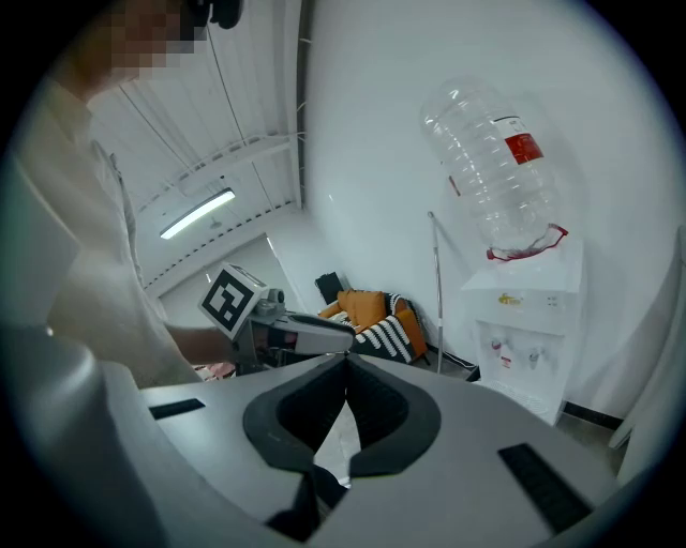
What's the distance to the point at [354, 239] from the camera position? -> 1801 millimeters.
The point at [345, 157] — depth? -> 1144 millimeters.
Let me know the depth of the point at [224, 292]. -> 154 millimeters.
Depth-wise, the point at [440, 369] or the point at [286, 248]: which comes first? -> The point at [440, 369].
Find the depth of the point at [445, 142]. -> 296 millimeters.
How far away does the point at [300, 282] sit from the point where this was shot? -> 3438 millimeters.
